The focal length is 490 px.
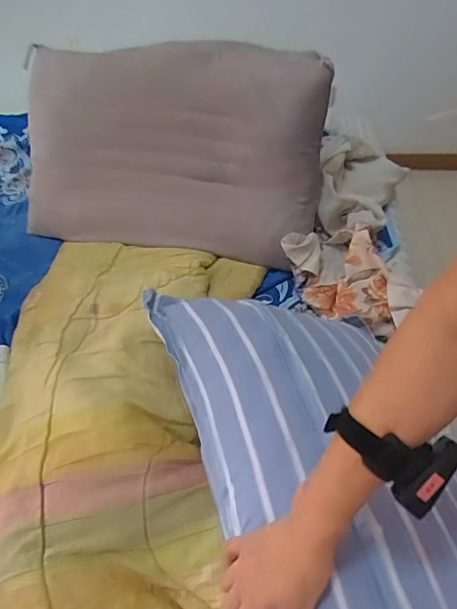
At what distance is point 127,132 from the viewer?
971mm

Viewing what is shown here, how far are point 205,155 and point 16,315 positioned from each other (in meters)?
0.523

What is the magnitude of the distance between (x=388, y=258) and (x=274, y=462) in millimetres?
709

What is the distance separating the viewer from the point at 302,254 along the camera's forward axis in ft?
3.324

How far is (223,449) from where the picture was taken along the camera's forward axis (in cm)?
58.8

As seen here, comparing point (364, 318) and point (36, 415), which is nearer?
point (36, 415)

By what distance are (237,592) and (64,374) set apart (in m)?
0.495

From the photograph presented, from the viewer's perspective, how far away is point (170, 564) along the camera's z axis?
0.625m

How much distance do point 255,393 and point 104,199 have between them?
0.645 m

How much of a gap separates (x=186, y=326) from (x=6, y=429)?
32.9cm

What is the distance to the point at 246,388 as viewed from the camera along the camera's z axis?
0.600 meters

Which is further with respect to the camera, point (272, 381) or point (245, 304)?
point (245, 304)

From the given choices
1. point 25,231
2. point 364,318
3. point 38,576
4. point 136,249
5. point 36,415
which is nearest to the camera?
point 38,576

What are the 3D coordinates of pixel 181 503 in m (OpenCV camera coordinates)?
(-0.063, 0.267, 0.656)

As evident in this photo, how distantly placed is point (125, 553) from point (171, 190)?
27.10 inches

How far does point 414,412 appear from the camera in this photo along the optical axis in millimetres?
379

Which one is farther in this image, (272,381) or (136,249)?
(136,249)

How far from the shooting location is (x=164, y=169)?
1041mm

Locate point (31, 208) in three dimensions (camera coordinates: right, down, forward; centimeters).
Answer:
(-47.2, -23.1, 117.3)

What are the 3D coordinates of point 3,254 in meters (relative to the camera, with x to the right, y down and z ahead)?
(-0.524, -0.117, 1.136)

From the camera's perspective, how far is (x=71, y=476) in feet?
2.178

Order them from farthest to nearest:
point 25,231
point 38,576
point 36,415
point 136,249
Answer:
1. point 25,231
2. point 136,249
3. point 36,415
4. point 38,576

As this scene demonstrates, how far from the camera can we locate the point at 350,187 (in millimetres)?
1172
